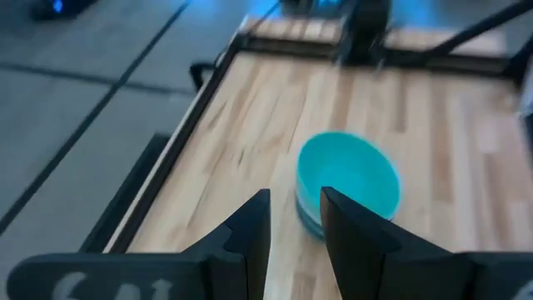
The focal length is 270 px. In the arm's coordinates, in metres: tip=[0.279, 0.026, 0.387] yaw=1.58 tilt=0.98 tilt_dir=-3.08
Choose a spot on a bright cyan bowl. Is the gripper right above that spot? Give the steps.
Bright cyan bowl: at (348, 177)
Going straight down, the gripper lands: below the picture
Offset right in the picture ≈ 0.096 m
Offset up in the picture ≈ 0.176 m
Picture right, in the arm's axes = (cos(yaw), sin(yaw)) = (cos(1.58), sin(1.58)) = (-0.009, 1.000)
Picture up, in the arm's axes = (-sin(yaw), cos(yaw)) = (-1.000, -0.009)
Move = offset right · picture right + offset up · picture up = 0.096 · (-0.009, 1.000) + 0.176 · (-1.000, -0.009) = (-0.177, 0.094) m
New position = tip + move = (0.279, 0.026) + (-0.177, 0.094) = (0.102, 0.120) m
Length of the move = √((-0.177)² + 0.094²) = 0.200 m
Lined up (within 0.02 m)? 0.200 ≥ 0.02, so no
